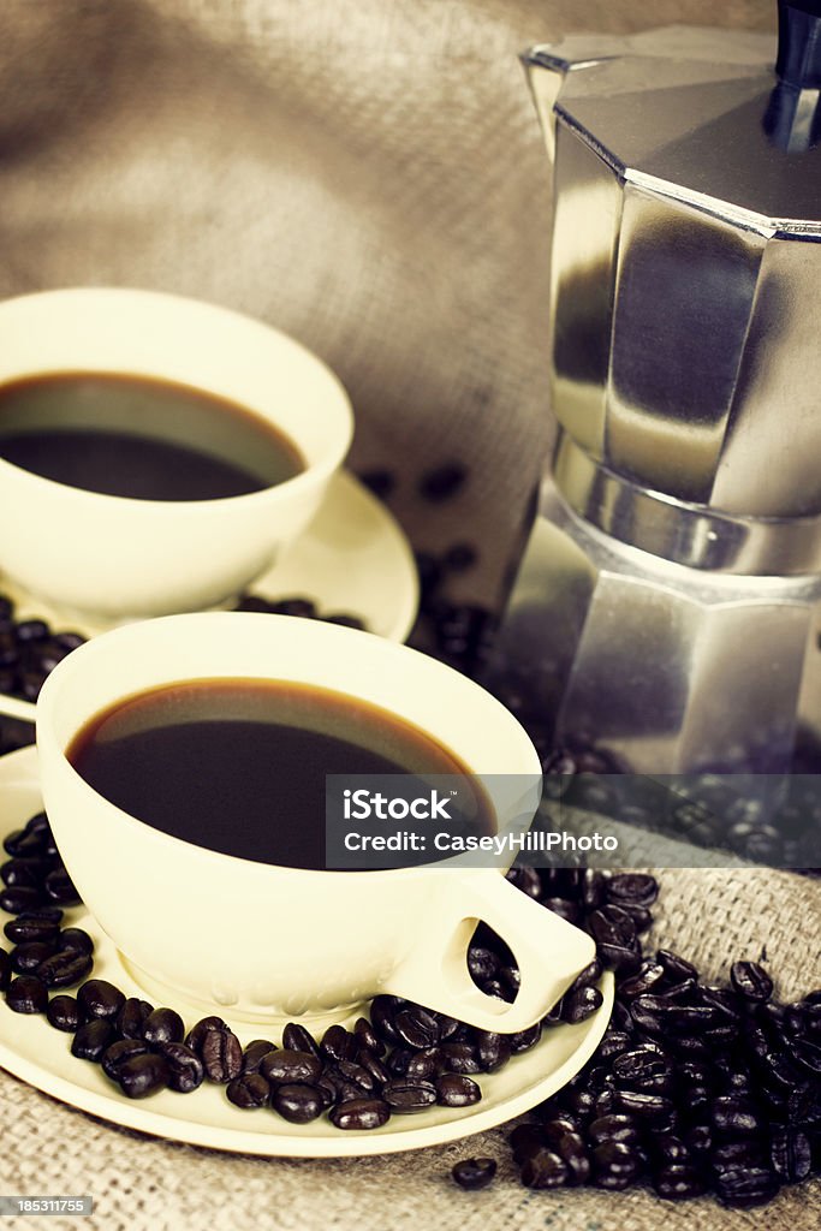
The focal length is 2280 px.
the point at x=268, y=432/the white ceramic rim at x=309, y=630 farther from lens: The point at x=268, y=432.
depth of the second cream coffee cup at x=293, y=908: 15.7 inches.
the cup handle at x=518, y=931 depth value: 15.8 inches.
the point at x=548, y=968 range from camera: 15.6 inches.
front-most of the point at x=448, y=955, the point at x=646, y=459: The point at x=448, y=955.
